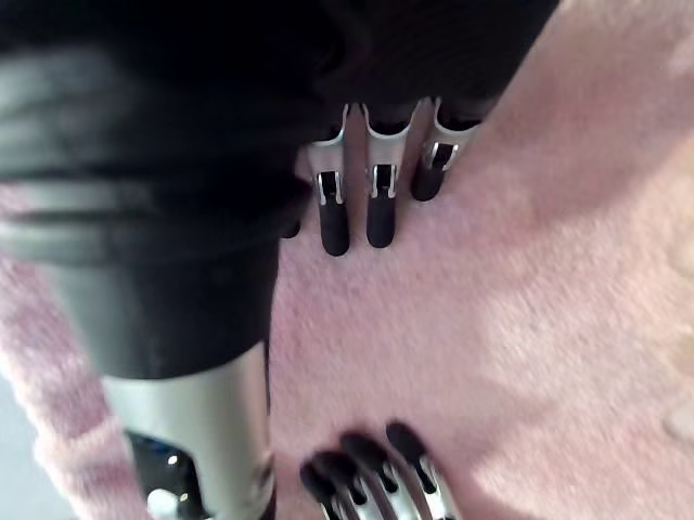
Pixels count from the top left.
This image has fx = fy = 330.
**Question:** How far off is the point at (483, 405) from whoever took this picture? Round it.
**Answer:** 19 cm

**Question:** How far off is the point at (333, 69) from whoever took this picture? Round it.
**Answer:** 6 cm

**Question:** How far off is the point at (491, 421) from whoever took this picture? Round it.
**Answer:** 19 cm

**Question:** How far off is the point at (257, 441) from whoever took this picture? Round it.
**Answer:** 7 cm

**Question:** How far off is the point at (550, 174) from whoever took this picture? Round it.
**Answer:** 16 cm

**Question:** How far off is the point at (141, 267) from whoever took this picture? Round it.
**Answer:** 5 cm

